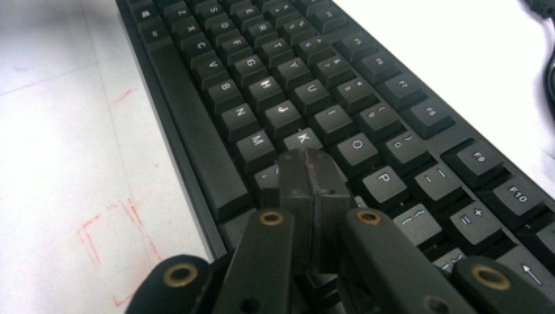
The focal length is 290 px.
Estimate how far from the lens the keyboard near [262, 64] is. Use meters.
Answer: about 0.154 metres
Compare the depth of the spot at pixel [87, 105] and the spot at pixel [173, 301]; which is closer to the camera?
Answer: the spot at pixel [173, 301]
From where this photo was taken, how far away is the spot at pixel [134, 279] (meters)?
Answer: about 0.120 metres
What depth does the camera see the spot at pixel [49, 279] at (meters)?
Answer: about 0.121 metres
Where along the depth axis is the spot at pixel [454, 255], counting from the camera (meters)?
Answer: about 0.099 metres
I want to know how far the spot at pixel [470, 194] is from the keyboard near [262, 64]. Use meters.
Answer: about 0.114 metres
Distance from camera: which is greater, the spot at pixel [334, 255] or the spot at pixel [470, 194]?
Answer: the spot at pixel [470, 194]
